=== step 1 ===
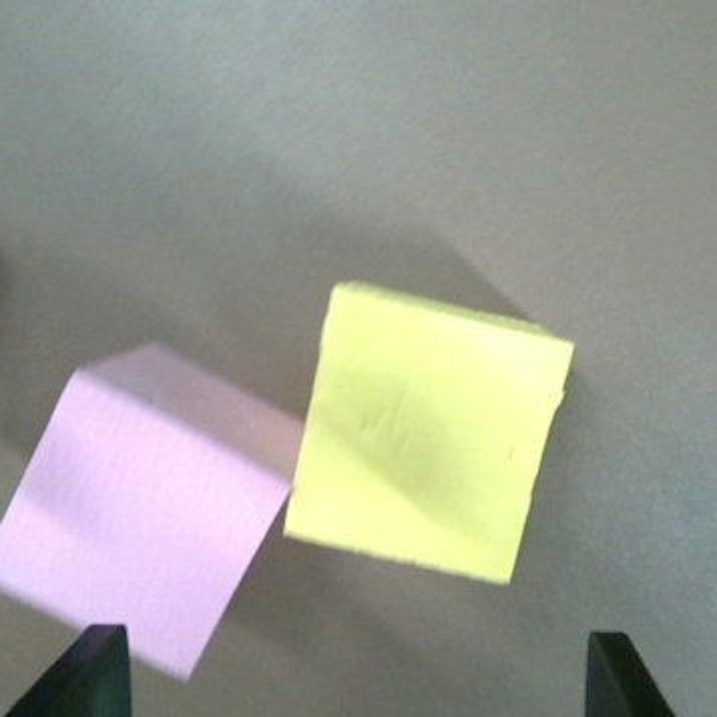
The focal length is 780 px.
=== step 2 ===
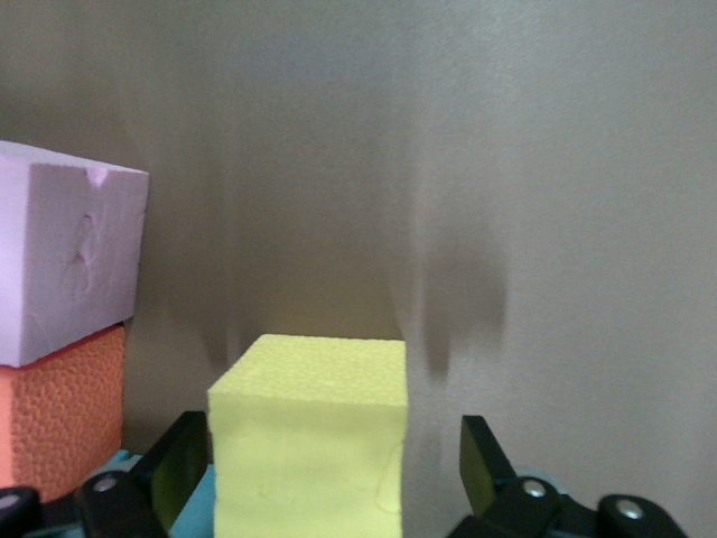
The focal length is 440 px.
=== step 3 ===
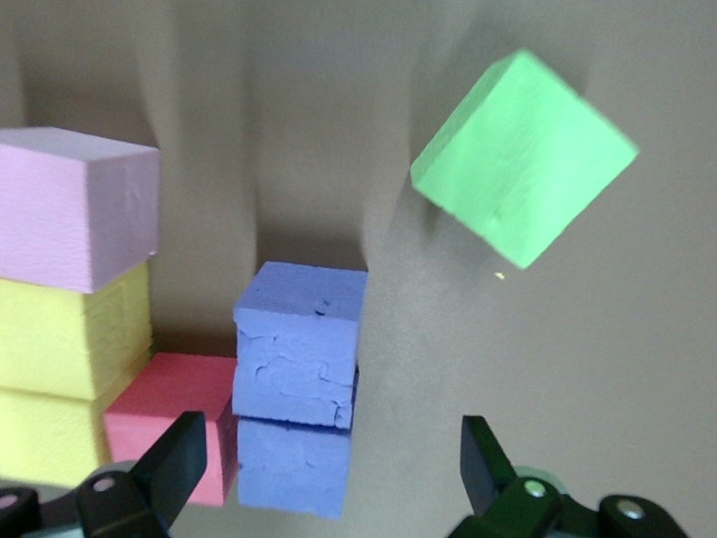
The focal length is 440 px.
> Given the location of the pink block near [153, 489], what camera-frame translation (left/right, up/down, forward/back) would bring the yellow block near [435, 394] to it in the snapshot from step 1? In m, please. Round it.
0.07 left, 0.02 down and 0.00 forward
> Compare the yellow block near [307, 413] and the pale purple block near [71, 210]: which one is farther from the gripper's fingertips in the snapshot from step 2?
pale purple block
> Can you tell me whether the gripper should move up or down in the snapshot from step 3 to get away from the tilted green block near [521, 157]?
down
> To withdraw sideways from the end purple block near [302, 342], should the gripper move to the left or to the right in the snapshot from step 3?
right
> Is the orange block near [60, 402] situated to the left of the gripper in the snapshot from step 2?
Yep.
